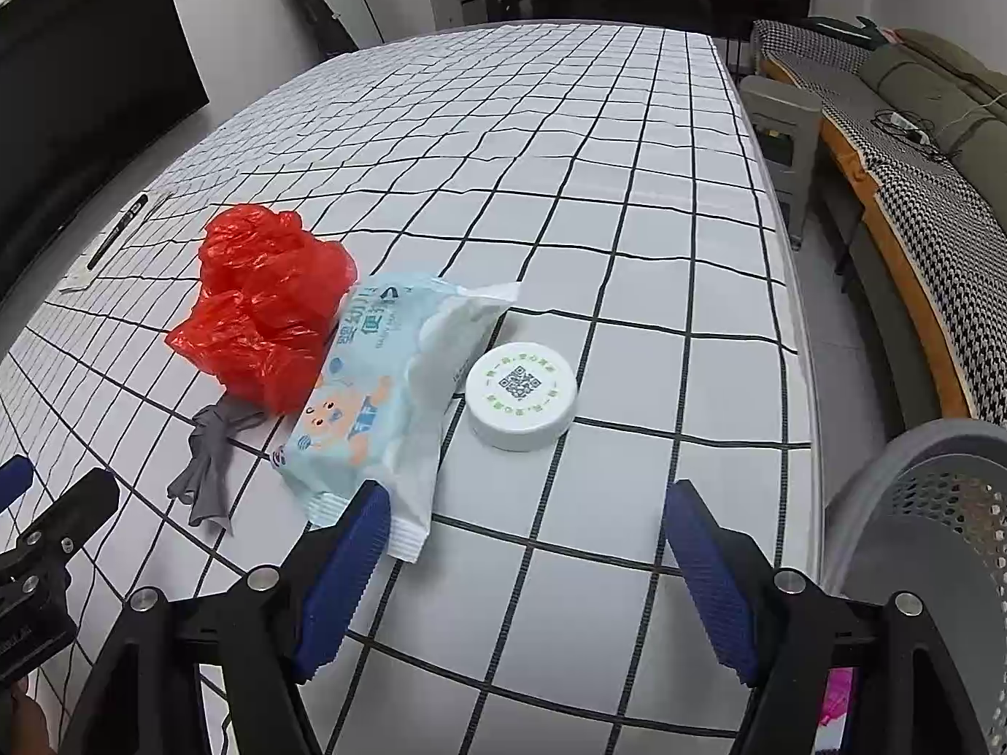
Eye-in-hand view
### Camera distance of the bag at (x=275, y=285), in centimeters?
Around 14 centimeters.

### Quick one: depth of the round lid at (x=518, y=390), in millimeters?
Around 152 millimeters.

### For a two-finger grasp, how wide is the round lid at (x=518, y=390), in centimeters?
Around 4 centimeters.

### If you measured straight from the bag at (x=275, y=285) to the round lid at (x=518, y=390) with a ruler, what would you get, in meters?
Around 0.09 meters.

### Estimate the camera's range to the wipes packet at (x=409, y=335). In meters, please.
Around 0.15 meters.

